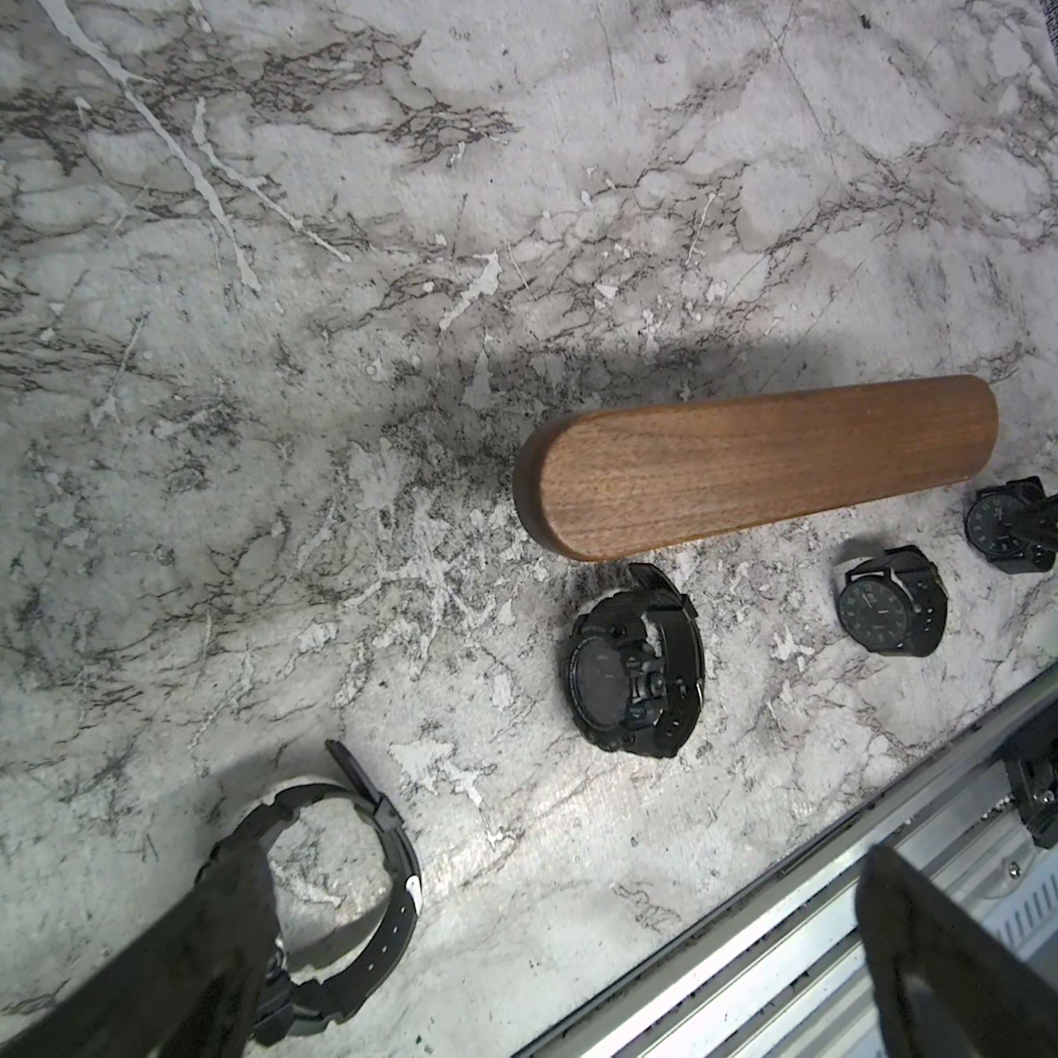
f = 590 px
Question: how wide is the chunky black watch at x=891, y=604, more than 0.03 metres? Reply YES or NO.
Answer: YES

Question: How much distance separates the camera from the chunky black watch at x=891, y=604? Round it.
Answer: roughly 0.32 metres

